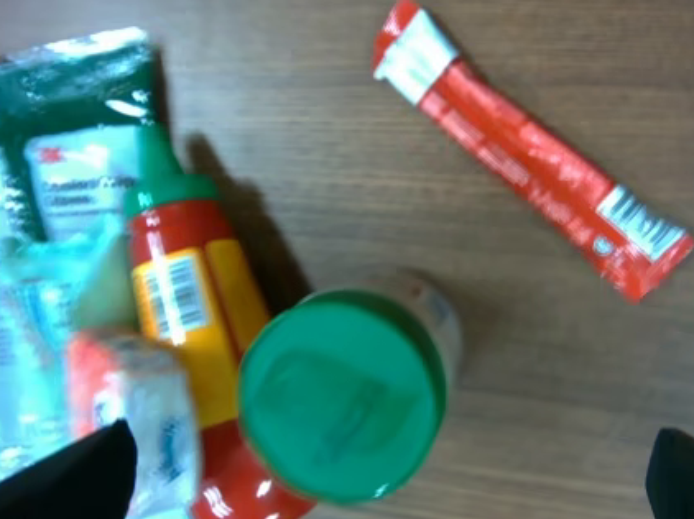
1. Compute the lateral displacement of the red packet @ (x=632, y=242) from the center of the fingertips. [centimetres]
right 9.4 centimetres
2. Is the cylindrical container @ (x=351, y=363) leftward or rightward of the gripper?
left
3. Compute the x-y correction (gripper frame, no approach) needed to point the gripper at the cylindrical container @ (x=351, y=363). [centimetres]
left 1.3 centimetres, down 2.6 centimetres
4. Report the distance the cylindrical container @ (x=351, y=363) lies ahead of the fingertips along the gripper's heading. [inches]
roughly 2.5 inches
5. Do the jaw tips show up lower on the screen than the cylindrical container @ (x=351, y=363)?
yes
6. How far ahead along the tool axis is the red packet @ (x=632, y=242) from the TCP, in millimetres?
roughly 123 millimetres
